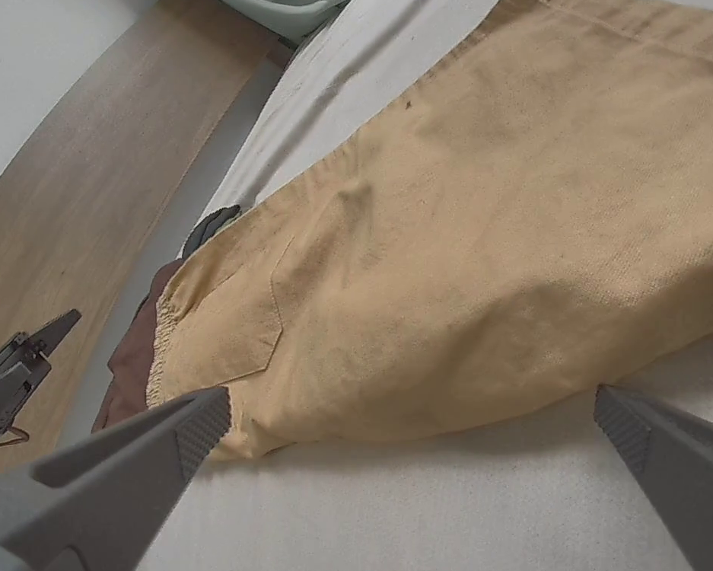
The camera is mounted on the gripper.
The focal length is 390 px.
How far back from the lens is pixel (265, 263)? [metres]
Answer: 0.305m
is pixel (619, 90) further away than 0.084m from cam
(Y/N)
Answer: Y
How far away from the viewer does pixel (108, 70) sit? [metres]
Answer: 0.884m
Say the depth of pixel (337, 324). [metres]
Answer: 0.169m
